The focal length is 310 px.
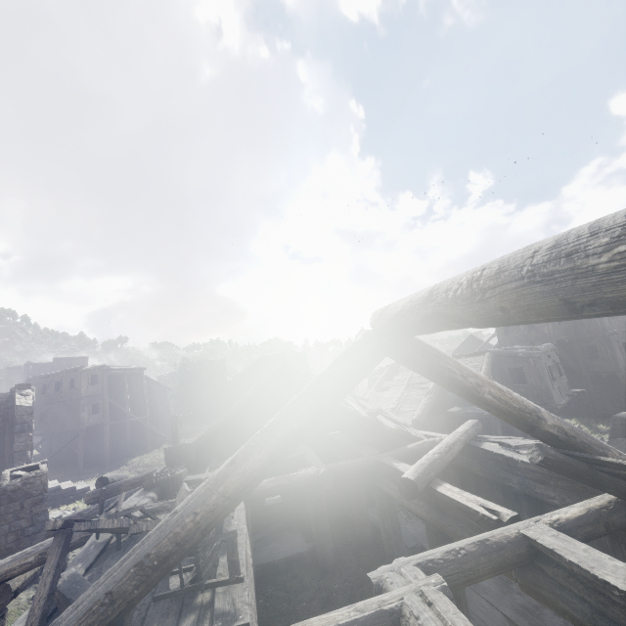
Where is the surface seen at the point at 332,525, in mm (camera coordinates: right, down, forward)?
(746, 8326, 12250)

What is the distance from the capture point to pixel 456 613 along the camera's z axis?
308 centimetres

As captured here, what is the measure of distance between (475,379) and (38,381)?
139 ft

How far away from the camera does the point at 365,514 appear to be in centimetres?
1059

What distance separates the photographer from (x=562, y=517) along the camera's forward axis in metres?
4.39

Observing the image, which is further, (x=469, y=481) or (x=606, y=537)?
(x=469, y=481)

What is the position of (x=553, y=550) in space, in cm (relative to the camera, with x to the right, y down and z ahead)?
(289, 285, 377)

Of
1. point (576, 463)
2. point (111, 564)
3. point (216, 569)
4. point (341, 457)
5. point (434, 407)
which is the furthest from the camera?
point (434, 407)

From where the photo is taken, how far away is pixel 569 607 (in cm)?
359

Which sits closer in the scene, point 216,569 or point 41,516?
point 216,569

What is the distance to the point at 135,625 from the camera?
3.69 metres

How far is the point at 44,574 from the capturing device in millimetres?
3750

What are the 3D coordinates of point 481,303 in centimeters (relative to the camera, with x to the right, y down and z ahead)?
(110, -6, 203)

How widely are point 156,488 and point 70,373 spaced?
97.6 ft

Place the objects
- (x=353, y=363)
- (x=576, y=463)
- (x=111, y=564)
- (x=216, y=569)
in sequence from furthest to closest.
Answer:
(x=111, y=564) > (x=216, y=569) > (x=576, y=463) > (x=353, y=363)

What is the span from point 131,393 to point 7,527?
2763cm

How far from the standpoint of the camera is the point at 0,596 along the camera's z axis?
20.7 ft

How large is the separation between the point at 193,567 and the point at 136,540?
8.14ft

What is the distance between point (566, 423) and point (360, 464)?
5.23 m

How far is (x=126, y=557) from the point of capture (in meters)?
3.10

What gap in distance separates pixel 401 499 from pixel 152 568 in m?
5.92

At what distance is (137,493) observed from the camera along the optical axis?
8367 millimetres

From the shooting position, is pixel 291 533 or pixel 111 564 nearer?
pixel 111 564
